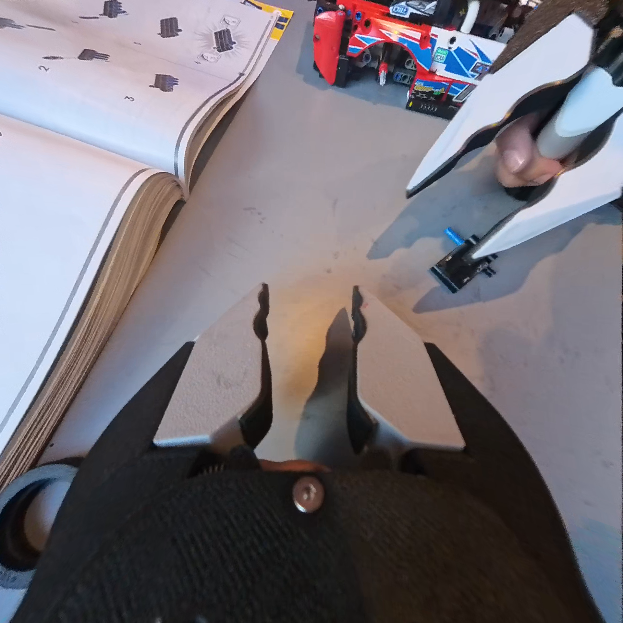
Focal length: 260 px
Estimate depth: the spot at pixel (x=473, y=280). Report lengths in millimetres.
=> Estimated at 192 mm.
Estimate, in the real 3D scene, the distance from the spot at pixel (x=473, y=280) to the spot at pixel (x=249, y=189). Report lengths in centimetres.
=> Estimated: 17.8 cm.
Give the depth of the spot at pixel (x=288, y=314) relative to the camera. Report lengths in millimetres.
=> Approximately 165 mm.
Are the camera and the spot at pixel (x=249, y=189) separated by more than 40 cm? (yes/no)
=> no
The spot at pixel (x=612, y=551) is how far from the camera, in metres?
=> 0.142 m.
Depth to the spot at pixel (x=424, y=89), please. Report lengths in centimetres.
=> The spot at pixel (x=424, y=89) sits about 23.4 cm away.
